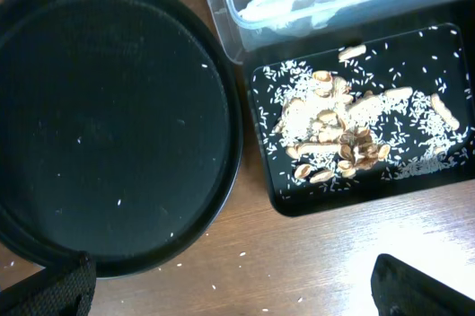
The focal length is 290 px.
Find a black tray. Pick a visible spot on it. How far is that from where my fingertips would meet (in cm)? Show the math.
Where the fingertips would meet: at (231, 267), depth ≈ 9.5 cm
Black tray: at (459, 25), depth ≈ 33.5 cm
Forward = object depth - fingertip depth = 33.5 - 9.5 = 24.0 cm
Right of the fingertips ≈ 26.5 cm
Down from the fingertips ≈ -19.2 cm
Distance = √(forward² + right² + down²) = √(24.0² + 26.5² + (-19.2)²) = 40.6 cm
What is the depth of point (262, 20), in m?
0.332
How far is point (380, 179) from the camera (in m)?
0.348
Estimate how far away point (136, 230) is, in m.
0.364
